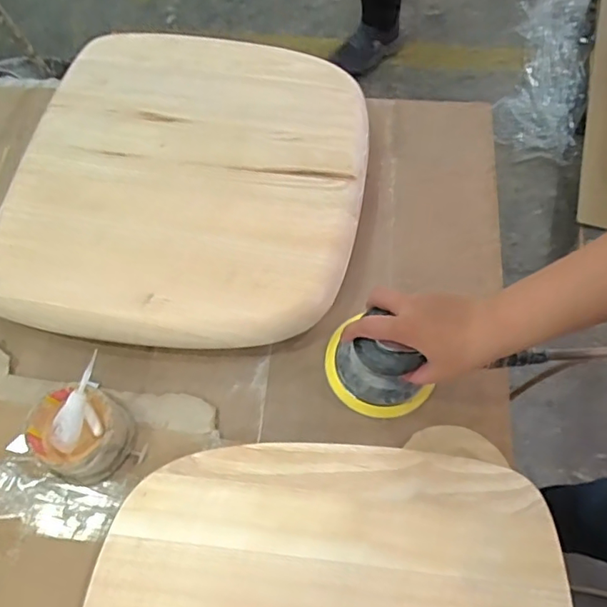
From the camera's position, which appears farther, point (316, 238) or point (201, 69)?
point (201, 69)

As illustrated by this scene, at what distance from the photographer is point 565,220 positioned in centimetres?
135.3

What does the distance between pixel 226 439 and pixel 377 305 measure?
0.677 ft

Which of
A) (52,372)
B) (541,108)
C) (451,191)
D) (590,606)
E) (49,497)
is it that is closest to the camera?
(49,497)

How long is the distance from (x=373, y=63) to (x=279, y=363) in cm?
135.6

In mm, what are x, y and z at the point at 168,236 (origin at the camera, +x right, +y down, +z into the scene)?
(-149, -75, 601)

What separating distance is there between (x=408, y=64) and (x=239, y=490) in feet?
4.947

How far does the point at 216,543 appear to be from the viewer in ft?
1.559

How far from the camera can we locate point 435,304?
0.488m

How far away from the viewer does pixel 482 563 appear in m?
0.463

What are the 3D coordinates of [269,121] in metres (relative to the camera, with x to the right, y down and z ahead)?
(-0.041, -0.219, 0.655)

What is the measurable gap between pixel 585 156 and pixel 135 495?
130.5 centimetres

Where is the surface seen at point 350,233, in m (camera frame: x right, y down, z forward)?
(0.053, -0.077, 0.601)

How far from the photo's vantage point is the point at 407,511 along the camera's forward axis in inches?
19.05

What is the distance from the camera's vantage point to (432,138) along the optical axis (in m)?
0.700

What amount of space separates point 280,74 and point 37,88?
1.198ft

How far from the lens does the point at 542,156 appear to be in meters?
1.469

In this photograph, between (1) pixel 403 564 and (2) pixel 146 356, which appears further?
(2) pixel 146 356

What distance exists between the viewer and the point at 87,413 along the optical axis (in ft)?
1.770

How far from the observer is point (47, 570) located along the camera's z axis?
50.4 cm

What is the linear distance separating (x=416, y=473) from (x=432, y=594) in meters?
0.102

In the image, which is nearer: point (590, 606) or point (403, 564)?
point (403, 564)

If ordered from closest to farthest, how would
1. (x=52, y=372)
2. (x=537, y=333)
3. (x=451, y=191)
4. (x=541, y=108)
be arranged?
1. (x=537, y=333)
2. (x=52, y=372)
3. (x=451, y=191)
4. (x=541, y=108)
